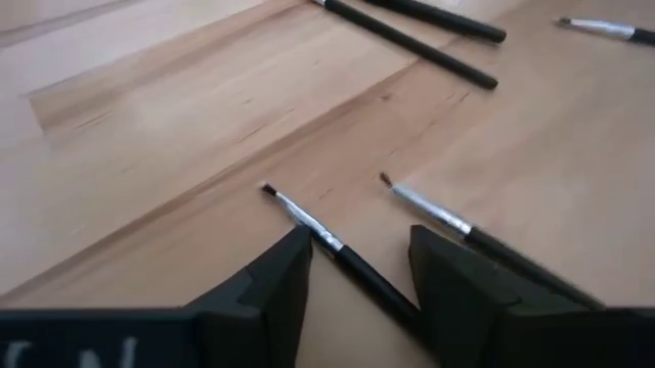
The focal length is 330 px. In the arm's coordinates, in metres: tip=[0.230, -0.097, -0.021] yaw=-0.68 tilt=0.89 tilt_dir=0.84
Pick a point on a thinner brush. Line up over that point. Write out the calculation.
Thinner brush: pixel (381, 290)
Where the gripper would land: (360, 244)
Gap right in the image ≈ 0.005 m
Gap up in the image ≈ -0.017 m
Image right, in the arm's axes = (cos(yaw), sin(yaw)) = (cos(-0.68), sin(-0.68)) = (0.778, -0.629)
Image up, in the arm's axes = (-sin(yaw), cos(yaw)) = (0.629, 0.778)
Move = gap right * image right + gap up * image up = 0.005 * (0.778, -0.629) + (-0.017) * (0.629, 0.778) = (-0.007, -0.016) m
Target = tip + move = (0.230, -0.097) + (-0.007, -0.016) = (0.223, -0.113) m
Length of the move = sqrt((-0.007)^2 + (-0.016)^2) = 0.017 m
Already lined up (within 0.02 m)? 0.017 < 0.02, so yes
